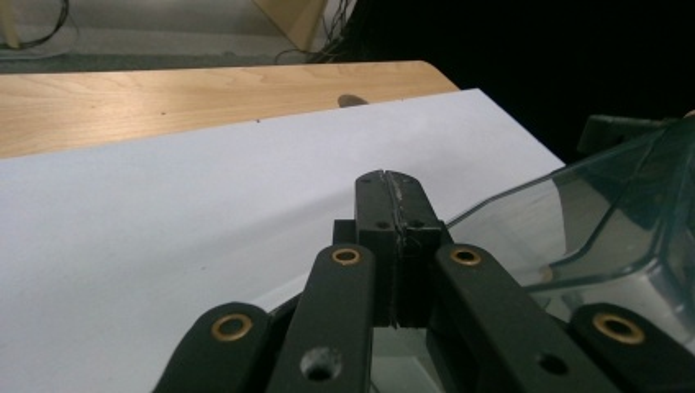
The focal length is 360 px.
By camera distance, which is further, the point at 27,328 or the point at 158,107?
the point at 158,107

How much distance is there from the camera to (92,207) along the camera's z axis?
0.194m

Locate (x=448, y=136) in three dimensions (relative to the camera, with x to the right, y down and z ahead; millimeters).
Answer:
(118, -70, 416)

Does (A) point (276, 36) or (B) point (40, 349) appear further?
(A) point (276, 36)

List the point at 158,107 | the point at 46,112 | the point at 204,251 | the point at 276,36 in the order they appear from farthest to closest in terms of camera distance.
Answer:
the point at 276,36
the point at 158,107
the point at 46,112
the point at 204,251

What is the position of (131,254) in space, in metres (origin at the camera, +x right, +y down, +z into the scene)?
(-0.114, 0.031, 0.187)

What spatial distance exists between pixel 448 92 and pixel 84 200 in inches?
19.42

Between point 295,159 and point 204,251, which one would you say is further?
point 295,159

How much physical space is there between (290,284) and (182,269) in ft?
0.199

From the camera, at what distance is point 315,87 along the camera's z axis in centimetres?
41.0

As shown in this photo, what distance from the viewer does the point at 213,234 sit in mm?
213

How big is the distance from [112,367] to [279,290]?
0.085 m

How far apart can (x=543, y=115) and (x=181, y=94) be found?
84.5 centimetres

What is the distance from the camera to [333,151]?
12.28 inches

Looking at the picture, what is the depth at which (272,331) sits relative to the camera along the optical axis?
6.1 centimetres

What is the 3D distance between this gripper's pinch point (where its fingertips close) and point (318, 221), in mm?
143

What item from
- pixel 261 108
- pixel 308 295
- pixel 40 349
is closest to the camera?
pixel 308 295

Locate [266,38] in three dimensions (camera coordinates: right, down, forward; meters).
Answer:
(-0.416, -0.812, 1.818)

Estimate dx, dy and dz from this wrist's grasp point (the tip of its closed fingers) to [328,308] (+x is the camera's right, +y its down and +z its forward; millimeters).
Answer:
(-13, 11, -54)

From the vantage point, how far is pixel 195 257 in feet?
0.655

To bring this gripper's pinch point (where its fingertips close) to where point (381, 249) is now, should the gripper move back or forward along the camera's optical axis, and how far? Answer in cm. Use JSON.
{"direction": "back", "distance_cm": 3.1}

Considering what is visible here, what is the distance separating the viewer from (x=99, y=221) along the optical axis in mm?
190

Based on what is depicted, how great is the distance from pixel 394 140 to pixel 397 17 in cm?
104.3

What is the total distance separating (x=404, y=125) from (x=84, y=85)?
292 mm

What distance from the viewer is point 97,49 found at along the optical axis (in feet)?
4.224

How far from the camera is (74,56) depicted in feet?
4.023

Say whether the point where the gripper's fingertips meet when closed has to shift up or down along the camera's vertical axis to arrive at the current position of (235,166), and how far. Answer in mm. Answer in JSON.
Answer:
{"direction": "up", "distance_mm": 29}
